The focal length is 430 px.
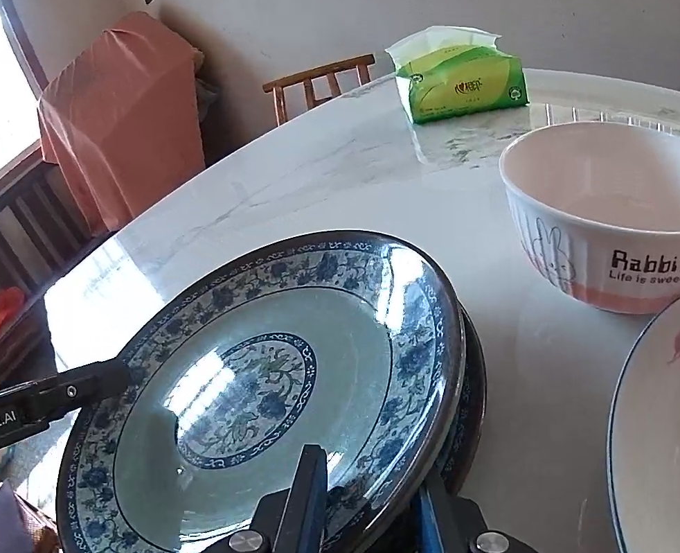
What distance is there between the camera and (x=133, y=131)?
1839 mm

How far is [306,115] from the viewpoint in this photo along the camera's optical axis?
0.63 m

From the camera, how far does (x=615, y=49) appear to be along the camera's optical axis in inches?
31.73

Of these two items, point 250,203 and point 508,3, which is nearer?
point 250,203

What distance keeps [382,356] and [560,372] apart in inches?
2.94

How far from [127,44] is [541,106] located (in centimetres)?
224.4

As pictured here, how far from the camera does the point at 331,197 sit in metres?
0.35

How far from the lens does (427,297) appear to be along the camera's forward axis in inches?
5.91

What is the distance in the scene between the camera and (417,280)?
0.525ft

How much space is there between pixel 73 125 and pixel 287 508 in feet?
7.55

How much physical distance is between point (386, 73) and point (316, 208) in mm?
1272

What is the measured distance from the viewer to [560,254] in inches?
6.04

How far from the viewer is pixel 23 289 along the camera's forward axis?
6.937 feet

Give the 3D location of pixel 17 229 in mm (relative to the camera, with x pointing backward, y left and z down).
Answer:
(-2078, 1981, -390)

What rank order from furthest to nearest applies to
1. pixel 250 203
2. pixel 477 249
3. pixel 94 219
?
1. pixel 94 219
2. pixel 250 203
3. pixel 477 249

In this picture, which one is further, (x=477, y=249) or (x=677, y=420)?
(x=477, y=249)

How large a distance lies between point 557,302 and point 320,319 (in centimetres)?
11.2

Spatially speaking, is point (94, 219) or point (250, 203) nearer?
point (250, 203)

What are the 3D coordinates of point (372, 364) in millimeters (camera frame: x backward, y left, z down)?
(-154, -12, 32)

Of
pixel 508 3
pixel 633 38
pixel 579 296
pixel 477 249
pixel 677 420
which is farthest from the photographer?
pixel 508 3

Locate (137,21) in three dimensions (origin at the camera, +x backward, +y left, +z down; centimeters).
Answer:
(-191.4, 114.4, -149.9)

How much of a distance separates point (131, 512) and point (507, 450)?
0.15 metres

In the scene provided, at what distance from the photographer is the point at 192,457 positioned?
0.16 m
